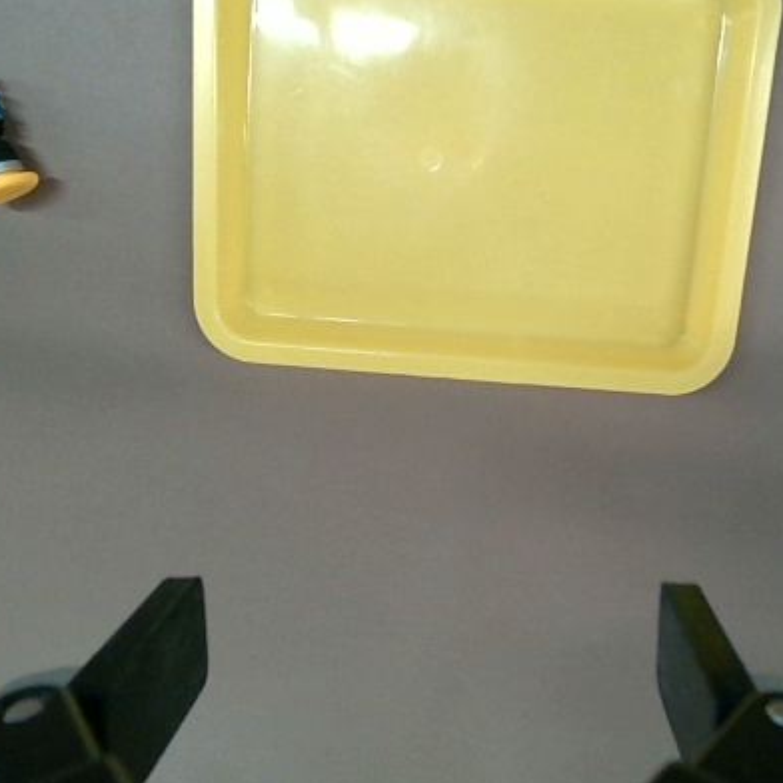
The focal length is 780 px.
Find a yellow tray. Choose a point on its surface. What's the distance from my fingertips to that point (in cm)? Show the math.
Where the fingertips would meet: at (439, 600), depth ≈ 16.4 cm
Yellow tray: at (478, 140), depth ≈ 47.5 cm
Ahead = object depth - fingertip depth = 47.5 - 16.4 = 31.1 cm
Right of the fingertips ≈ 0.3 cm
Down from the fingertips ≈ -16.9 cm
Straight-line distance = sqrt(ahead^2 + right^2 + down^2) = sqrt(31.1^2 + 0.3^2 + (-16.9)^2) = 35.4 cm
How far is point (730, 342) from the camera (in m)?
0.478
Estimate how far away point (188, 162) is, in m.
0.482
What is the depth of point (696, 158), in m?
0.476
